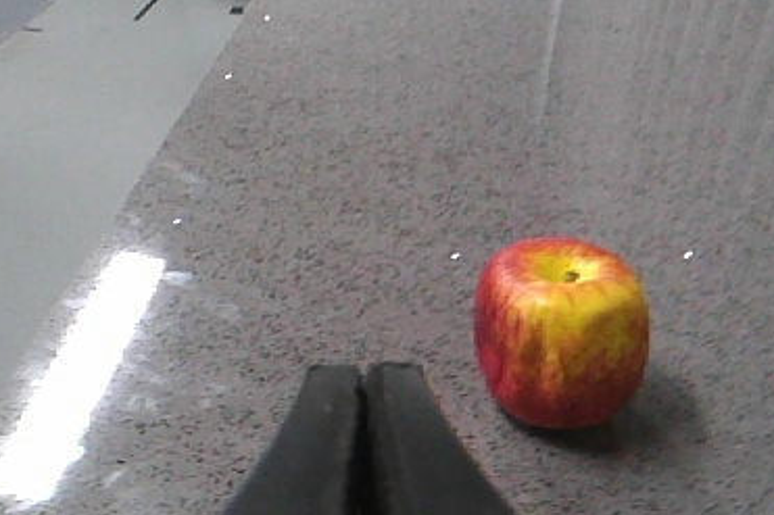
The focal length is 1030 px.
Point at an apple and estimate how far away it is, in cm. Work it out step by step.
Position in the image: (560, 303)
Edges: (561, 238), (561, 428)
Size in the image = 428 - 238 = 190 px
Real size ~ 7.7 cm
Depth = focal length * real size / size in the image = 1030 * 7.7 / 190 = 41.7 cm
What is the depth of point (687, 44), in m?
0.824
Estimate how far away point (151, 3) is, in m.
3.239
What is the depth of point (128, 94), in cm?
265.4
